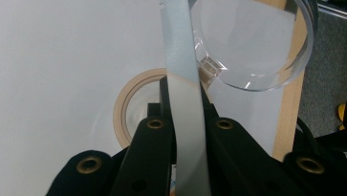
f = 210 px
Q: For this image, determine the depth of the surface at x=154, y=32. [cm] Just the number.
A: 27.9
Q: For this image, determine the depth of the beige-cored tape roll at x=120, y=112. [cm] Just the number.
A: 15.7
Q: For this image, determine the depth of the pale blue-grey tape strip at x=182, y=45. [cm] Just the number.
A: 9.3
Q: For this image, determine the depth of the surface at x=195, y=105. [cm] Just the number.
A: 8.5
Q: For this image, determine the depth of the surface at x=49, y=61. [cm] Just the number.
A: 25.2
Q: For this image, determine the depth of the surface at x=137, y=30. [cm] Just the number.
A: 27.7
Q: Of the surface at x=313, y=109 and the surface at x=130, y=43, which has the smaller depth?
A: surface at x=130, y=43
